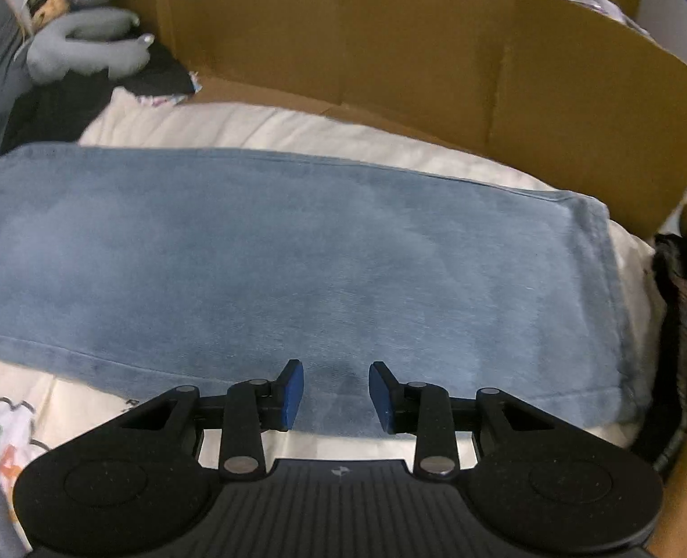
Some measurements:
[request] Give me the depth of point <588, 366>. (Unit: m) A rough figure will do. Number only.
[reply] 0.17
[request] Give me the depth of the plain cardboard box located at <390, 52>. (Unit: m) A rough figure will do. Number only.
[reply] 0.32
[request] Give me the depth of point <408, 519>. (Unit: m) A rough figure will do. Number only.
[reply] 0.04
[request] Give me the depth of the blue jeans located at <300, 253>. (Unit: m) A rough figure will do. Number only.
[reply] 0.23
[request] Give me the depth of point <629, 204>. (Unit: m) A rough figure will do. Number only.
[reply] 0.25
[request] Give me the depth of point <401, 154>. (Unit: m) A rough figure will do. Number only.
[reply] 0.31
